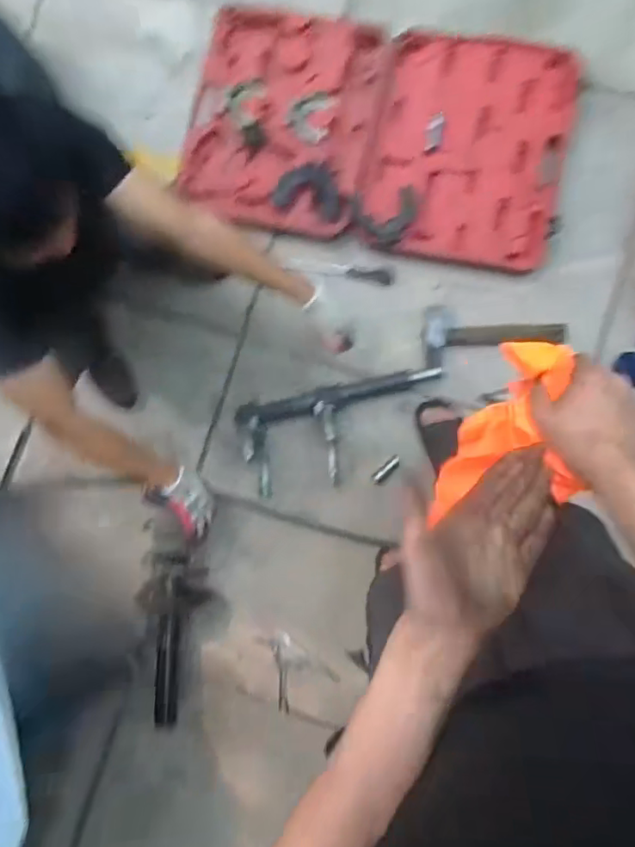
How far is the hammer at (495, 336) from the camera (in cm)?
128.1
